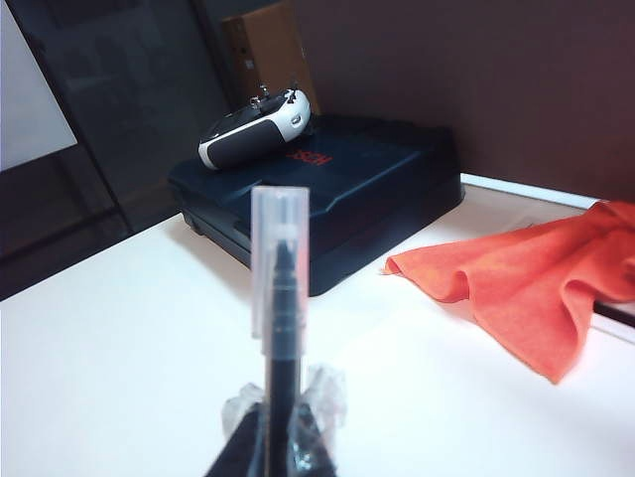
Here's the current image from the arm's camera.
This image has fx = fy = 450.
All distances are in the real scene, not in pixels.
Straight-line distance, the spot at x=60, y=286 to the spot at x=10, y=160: 1653 mm.
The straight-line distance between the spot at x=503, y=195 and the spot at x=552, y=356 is 266 mm.
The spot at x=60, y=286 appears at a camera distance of 661 mm.
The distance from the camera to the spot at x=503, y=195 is 545 mm.
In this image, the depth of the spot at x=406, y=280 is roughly 451 mm.
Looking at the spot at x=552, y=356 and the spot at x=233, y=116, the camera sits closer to the spot at x=552, y=356.
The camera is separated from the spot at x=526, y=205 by 512 mm.
